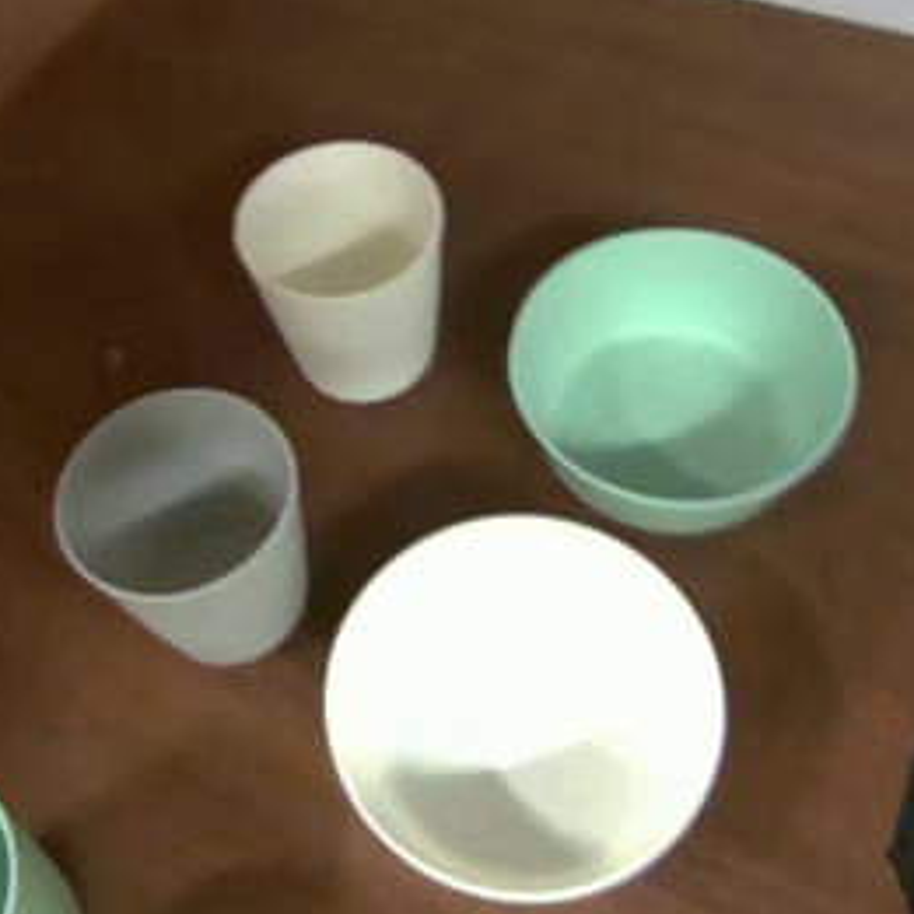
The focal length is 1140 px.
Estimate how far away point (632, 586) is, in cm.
36.7
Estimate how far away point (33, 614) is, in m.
0.438
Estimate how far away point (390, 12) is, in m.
0.613
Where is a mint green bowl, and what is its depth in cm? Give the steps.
Position in the image: (684, 358)
Opposite edges: (552, 458), (811, 285)
Size in pixels = sqrt((811 - 552)**2 + (458 - 285)**2) = 311 px
Physical size ~ 11.4 cm
Distance = focal length * physical size / size in pixels = 1140 * 11.4 / 311 = 41.8 cm
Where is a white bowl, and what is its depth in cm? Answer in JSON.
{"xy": [527, 691], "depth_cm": 38.8}
